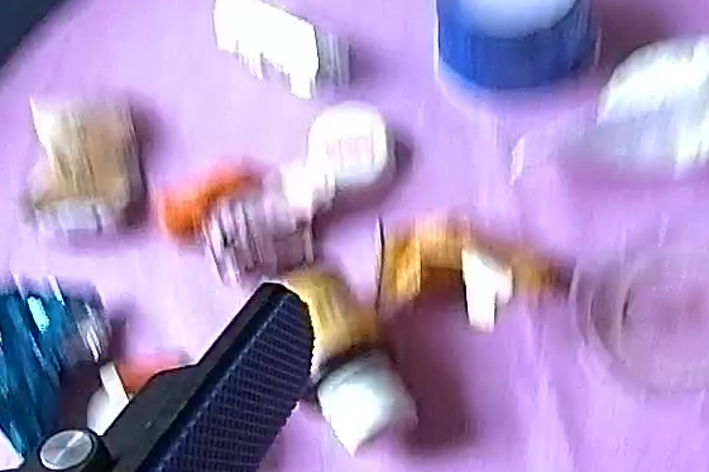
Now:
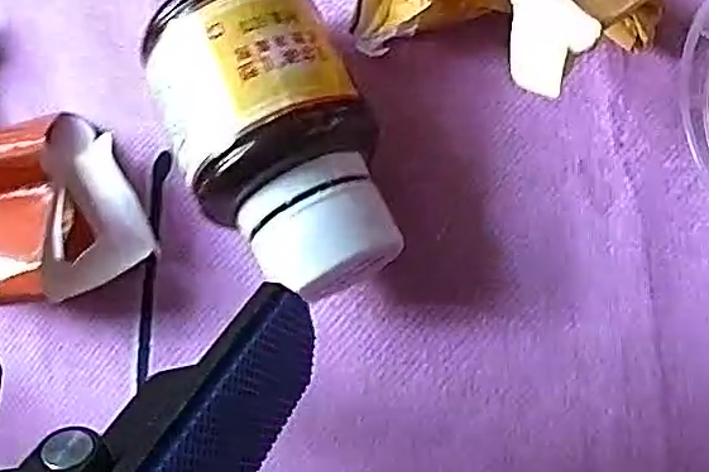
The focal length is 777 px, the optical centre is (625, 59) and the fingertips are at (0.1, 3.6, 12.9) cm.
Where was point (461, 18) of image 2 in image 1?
[438, 288]
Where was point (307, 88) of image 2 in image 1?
[357, 331]
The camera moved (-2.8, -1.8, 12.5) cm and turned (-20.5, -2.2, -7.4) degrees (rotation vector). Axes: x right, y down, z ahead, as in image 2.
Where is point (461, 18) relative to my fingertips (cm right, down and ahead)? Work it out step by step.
Match in image 1: (438, 288)
Lens distortion: too large to triangulate
Depth by eye ~ 17.6 cm
Right of the camera = (x - centre x) * depth / focal length = (461 - 625) * 17.6 / 777 = -3.7 cm
Down from the camera = (y - centre y) * depth / focal length = (18 - 59) * 17.6 / 777 = -0.9 cm
From the fingertips = (right, down, depth) - fingertips = (-3.7, -0.9, 17.6) - (0.1, 3.6, 12.9) = (-3.8, -4.5, 4.7) cm
Between the fingers? no
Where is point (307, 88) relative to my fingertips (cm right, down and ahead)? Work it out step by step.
Match in image 1: (357, 331)
Lens distortion: too large to triangulate
Depth by eye ~ 14.2 cm
Right of the camera ~ -6.2 cm
Down from the camera ~ 0.6 cm
From the fingertips = (right, down, depth) - fingertips = (-6.2, 0.6, 14.2) - (0.1, 3.6, 12.9) = (-6.3, -3.0, 1.3) cm
Between the fingers? no
